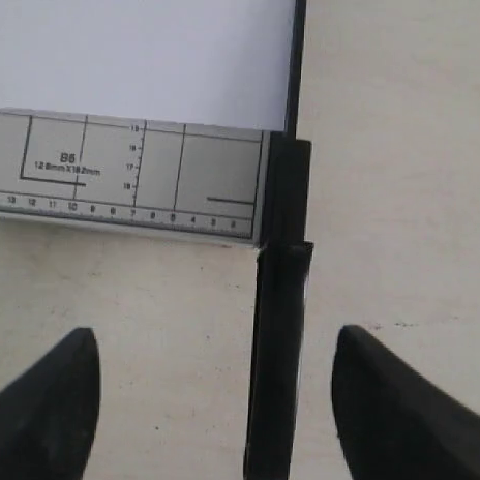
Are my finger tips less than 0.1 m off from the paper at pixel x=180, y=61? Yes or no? No.
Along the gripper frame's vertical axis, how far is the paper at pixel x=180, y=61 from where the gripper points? Up by 0.059 m.
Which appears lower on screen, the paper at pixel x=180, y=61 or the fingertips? The fingertips.
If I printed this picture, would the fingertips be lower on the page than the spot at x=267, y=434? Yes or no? No.
